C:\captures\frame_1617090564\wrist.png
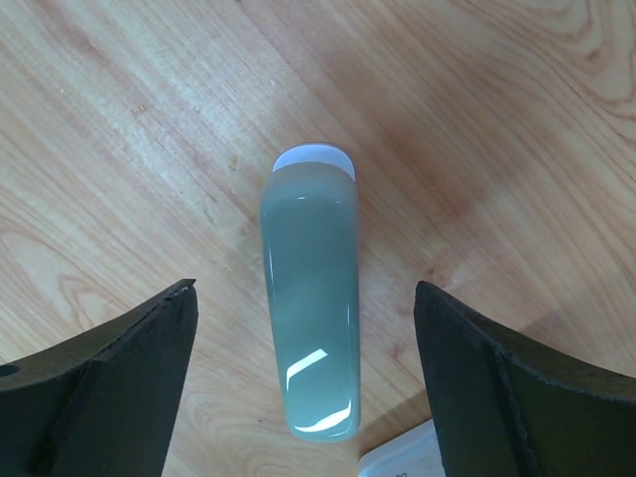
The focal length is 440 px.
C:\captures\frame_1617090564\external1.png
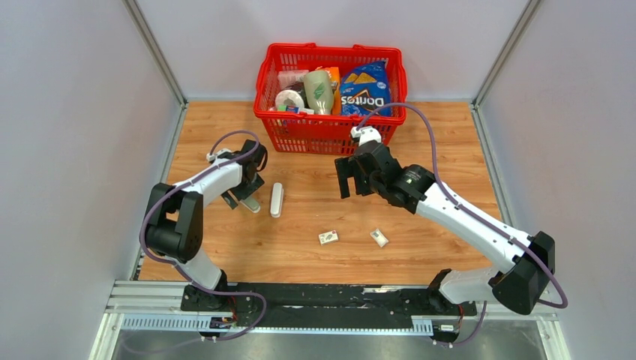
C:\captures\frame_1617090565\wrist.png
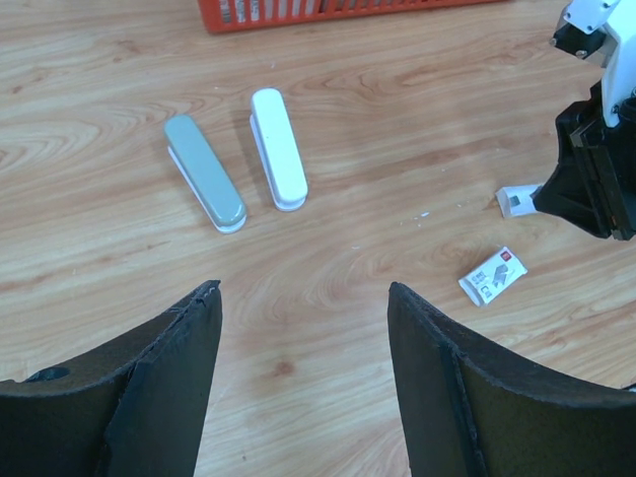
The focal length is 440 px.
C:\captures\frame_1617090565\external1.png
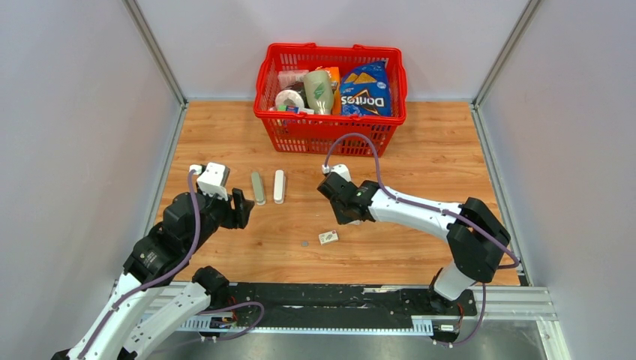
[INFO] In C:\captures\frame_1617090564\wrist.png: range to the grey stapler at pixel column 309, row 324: 0.13 metres
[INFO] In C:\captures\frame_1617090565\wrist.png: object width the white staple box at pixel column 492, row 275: 0.03 metres
